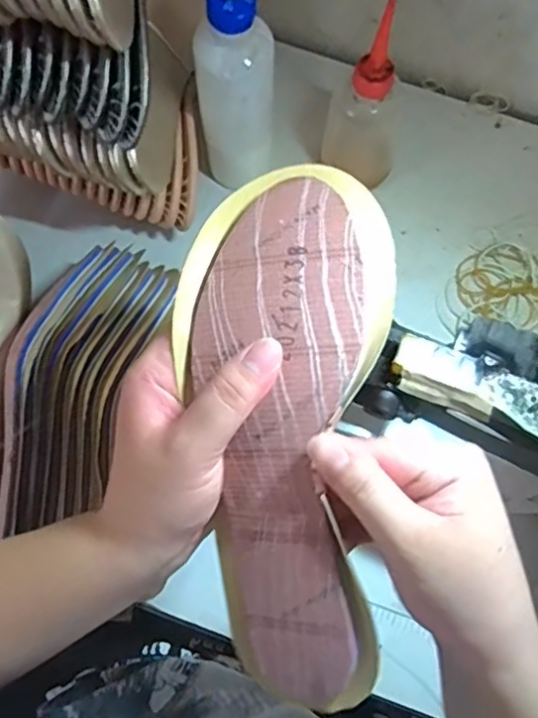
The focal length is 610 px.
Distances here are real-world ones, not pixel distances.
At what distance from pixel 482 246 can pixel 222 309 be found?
0.340m

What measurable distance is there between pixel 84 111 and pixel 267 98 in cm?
13.8

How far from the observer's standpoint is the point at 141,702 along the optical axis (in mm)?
364

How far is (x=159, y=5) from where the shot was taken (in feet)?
1.603

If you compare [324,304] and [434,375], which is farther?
[434,375]

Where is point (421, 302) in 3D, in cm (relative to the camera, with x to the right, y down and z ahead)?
(13.3, -4.7, 53.1)

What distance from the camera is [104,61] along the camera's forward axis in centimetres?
38.1

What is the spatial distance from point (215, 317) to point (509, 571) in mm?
170

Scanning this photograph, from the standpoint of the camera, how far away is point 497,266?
53.5cm

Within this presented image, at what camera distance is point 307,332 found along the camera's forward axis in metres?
0.266

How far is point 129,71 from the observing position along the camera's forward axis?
38.1cm

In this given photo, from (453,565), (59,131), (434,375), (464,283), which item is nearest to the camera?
(453,565)

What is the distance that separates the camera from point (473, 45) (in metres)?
0.546

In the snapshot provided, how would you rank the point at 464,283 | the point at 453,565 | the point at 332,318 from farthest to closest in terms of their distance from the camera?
the point at 464,283
the point at 332,318
the point at 453,565

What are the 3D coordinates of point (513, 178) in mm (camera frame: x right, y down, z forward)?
(223, -162, 564)

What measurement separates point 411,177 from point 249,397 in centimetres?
38.2

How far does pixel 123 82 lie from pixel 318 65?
0.243 m

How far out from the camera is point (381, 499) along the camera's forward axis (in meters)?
0.248

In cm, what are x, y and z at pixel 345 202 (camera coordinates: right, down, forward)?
(3.5, -6.9, 28.2)

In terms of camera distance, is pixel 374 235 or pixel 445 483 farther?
pixel 374 235

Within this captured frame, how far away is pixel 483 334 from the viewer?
1.039 ft

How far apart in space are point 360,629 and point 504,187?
440mm
